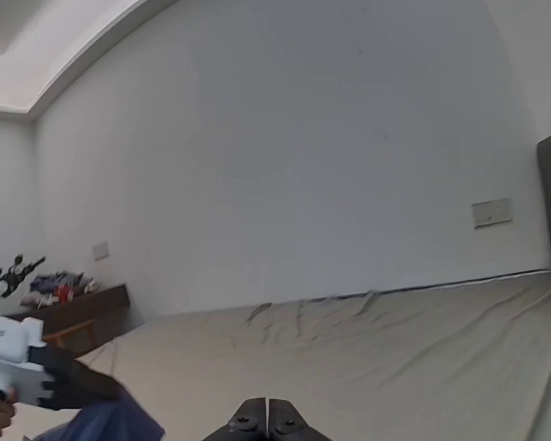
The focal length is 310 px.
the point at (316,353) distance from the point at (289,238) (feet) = 2.2
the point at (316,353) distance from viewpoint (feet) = 2.5
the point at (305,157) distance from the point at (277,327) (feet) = 2.4
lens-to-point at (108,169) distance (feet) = 5.9
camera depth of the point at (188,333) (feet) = 3.9
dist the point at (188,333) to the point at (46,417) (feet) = 2.3
